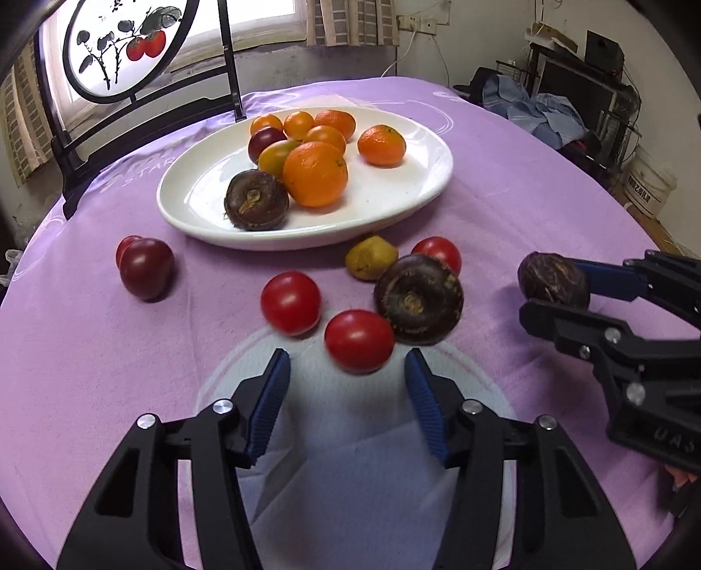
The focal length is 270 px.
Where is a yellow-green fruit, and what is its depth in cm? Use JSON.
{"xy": [371, 258], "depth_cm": 14.0}
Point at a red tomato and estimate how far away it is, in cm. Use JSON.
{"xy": [359, 341], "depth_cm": 10.9}
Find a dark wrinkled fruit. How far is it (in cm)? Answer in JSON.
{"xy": [256, 200], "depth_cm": 15.4}
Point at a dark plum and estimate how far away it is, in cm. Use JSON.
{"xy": [147, 268], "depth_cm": 13.2}
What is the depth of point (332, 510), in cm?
8.3
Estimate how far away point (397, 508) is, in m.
0.082
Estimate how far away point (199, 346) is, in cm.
13.0
